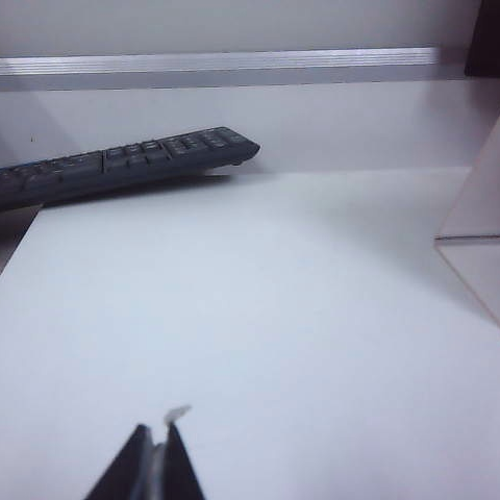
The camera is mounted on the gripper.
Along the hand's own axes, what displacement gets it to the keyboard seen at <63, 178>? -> Move the gripper 12.4 cm left, 7.2 cm down and 34.4 cm forward.
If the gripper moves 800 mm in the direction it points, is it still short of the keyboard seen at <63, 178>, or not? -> No.
